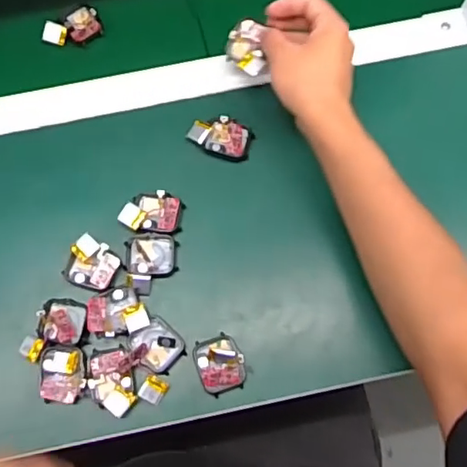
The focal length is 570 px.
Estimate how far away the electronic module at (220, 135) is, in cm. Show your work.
Endpoints: (187, 131), (248, 153)
Actual size ~ 6.2 cm
Apparent size = sqrt((248 - 187)**2 + (153 - 131)**2) = 65 px
Distance = focal length * actual size / apparent size = 570 * 6.2 / 65 = 54.4 cm
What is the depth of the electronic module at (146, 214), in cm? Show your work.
Endpoints: (119, 212), (181, 212)
Actual size ~ 5.7 cm
Apparent size = 181 - 119 = 62 px
Distance = focal length * actual size / apparent size = 570 * 5.7 / 62 = 52.4 cm
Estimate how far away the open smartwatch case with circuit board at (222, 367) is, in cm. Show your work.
Endpoints: (211, 338), (229, 390)
Actual size ~ 4.7 cm
Apparent size = sqrt((229 - 211)**2 + (390 - 338)**2) = 55 px
Distance = focal length * actual size / apparent size = 570 * 4.7 / 55 = 48.7 cm
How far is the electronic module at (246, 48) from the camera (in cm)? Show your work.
Endpoints: (249, 19), (249, 76)
Actual size ~ 5.4 cm
Apparent size = 76 - 19 = 57 px
Distance = focal length * actual size / apparent size = 570 * 5.4 / 57 = 54.0 cm
